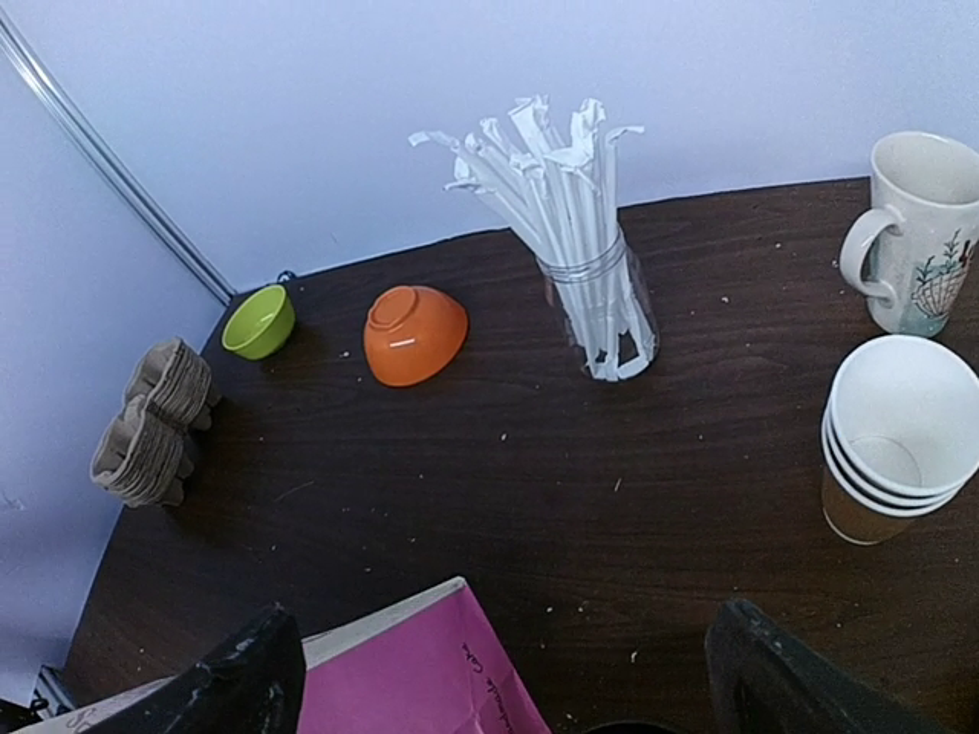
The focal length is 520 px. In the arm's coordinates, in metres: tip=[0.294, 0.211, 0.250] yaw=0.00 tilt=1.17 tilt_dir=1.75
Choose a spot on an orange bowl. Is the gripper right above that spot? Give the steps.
Orange bowl: at (416, 328)
Where the gripper would land: (659, 697)
Offset right in the picture ≈ -0.166 m
Offset up in the picture ≈ 0.335 m
Picture right, in the arm's axes = (cos(yaw), sin(yaw)) = (cos(0.00), sin(0.00)) = (1.000, 0.000)
Picture up, in the arm's axes = (-sin(yaw), cos(yaw)) = (0.000, 1.000)
Move = offset right × picture right + offset up × picture up = -0.166 × (1.000, 0.000) + 0.335 × (0.000, 1.000) = (-0.166, 0.335) m
Goal = tip + move = (0.294, 0.211) + (-0.166, 0.335) = (0.128, 0.546) m
Distance to move = √((-0.166)² + 0.335²) = 0.374 m
Lined up (within 0.02 m)? 0.374 ≥ 0.02, so no
